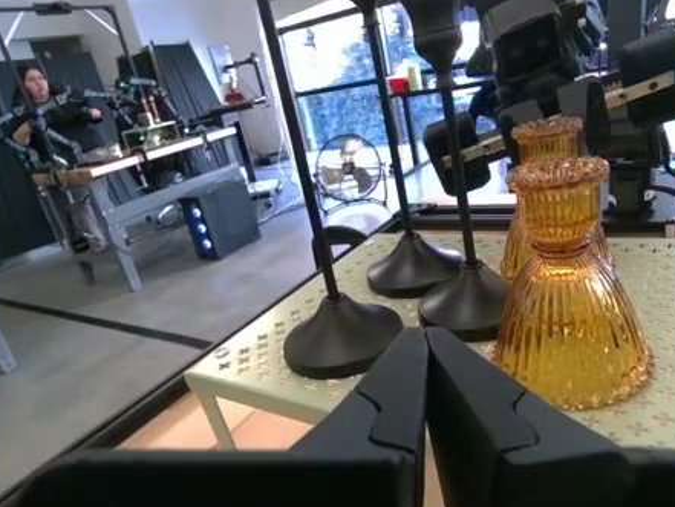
By how much does the camera's distance to point <89, 395> exceed its distance to the holders at <560, 293>? Round it. Answer: 229 centimeters
which of point <23, 305> and point <617, 376> does the camera see from farther away Answer: Point <23, 305>
What's the 3D distance the holders at <560, 293> to point <345, 78>? Round it. Answer: 579 centimeters
Point <5, 258> is how far from point <23, 305>? Round it. Answer: 114 centimeters
Give me the depth of point <5, 258>. Round it. Answer: 489 centimeters
how much further is point <31, 343> than point <550, 218> from the cam
Round it. Answer: 310 centimeters
